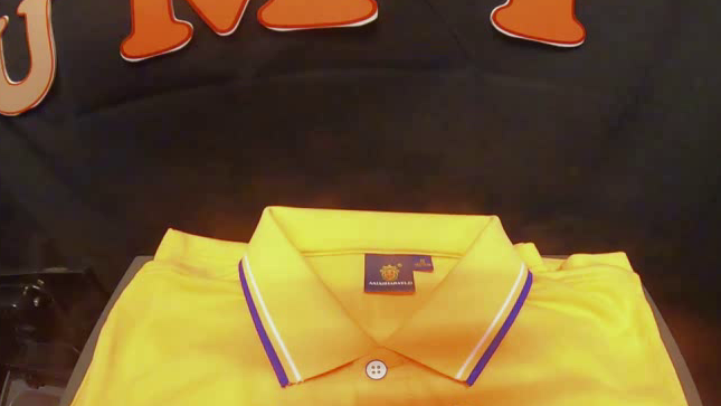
> Please determine how far apart pixel column 332, row 17 and pixel column 410, row 191 are.
[1] 54.8 centimeters
[2] 16.7 centimeters
[3] 36.9 centimeters
[4] 24.8 centimeters
[3]
> Report the depth value at pixel column 486, row 65.
[1] 23.1 centimeters
[2] 10.5 centimeters
[3] 4.8 centimeters
[4] 50.8 centimeters
[4]
> Estimate how far pixel column 486, row 65 lies from pixel column 351, row 110 in the physical scene.
[1] 33.5 centimeters
[2] 23.1 centimeters
[2]
